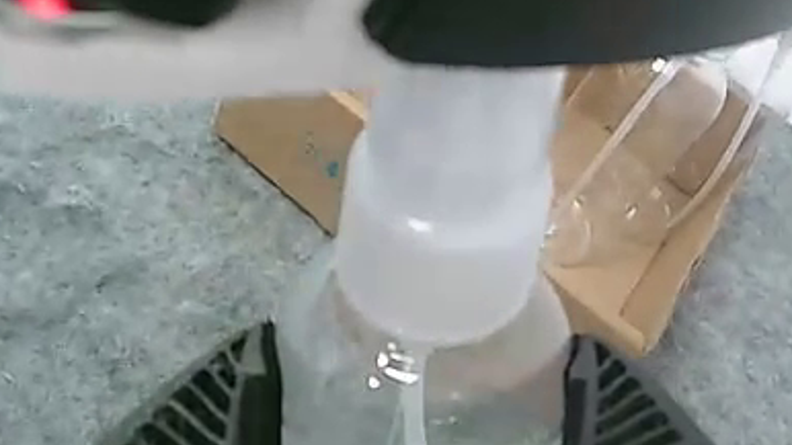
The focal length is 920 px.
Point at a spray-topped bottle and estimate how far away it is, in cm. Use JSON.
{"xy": [423, 331], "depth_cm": 11.2}
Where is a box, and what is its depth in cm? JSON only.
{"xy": [296, 140], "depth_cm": 29.5}
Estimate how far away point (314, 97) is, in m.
0.28
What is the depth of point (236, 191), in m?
0.32
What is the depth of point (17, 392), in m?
0.24
